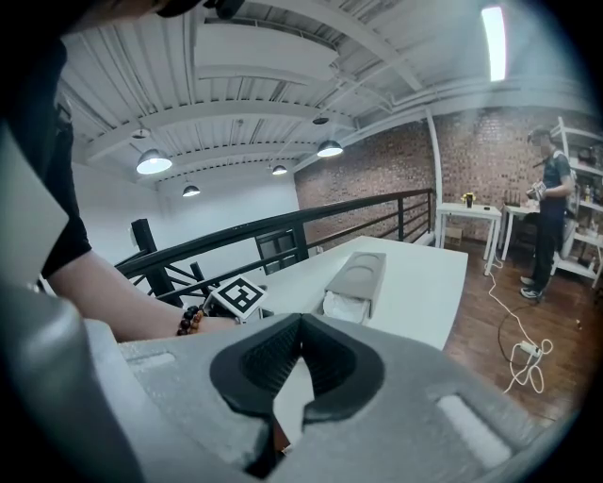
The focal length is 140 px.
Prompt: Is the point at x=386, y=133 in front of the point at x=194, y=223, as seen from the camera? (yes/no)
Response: Yes.

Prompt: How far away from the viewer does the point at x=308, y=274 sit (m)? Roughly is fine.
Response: Approx. 0.5 m.

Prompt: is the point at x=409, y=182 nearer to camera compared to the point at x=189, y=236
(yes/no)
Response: Yes.

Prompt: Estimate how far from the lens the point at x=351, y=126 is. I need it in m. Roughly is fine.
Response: Approx. 2.8 m.

